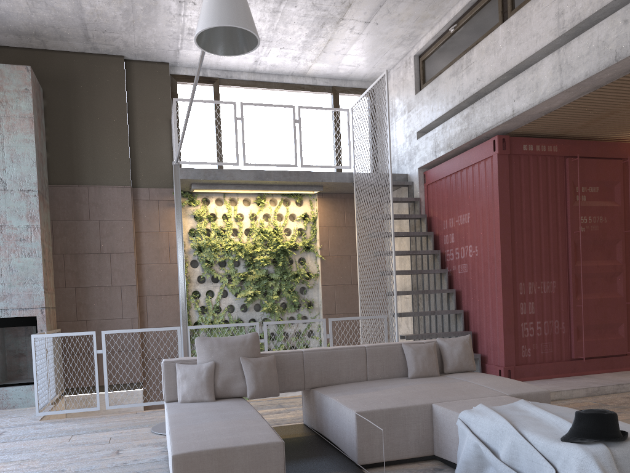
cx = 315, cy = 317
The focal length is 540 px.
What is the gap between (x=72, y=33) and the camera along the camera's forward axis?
7.53m

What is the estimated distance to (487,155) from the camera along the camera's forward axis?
22.6 ft

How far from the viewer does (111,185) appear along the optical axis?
27.0 ft

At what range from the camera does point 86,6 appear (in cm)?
688

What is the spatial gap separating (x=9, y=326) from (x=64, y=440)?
277 cm

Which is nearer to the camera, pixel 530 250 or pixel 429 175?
pixel 530 250

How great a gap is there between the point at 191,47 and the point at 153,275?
3.48m

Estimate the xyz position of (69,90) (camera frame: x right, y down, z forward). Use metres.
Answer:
(-3.66, -3.38, 8.04)

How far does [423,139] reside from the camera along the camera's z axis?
8262mm

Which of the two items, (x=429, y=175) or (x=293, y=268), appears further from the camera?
(x=293, y=268)

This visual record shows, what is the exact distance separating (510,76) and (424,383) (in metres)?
4.08

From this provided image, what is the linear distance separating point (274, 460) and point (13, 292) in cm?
557

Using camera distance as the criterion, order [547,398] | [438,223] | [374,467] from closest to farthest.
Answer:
1. [374,467]
2. [547,398]
3. [438,223]

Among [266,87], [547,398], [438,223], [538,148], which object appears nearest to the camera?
[547,398]

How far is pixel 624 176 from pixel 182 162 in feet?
20.1

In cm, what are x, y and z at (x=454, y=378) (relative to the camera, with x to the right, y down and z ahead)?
(129, 56, 500)

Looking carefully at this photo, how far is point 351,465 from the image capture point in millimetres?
3879

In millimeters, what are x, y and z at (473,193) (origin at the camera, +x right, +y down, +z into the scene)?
(2138, -1674, 7280)

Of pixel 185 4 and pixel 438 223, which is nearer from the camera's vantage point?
pixel 185 4

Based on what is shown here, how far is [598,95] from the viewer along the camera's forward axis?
18.5ft

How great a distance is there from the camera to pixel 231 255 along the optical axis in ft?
29.5

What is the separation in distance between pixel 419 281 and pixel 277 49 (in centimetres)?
420

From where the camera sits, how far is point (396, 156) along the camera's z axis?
9.18 m
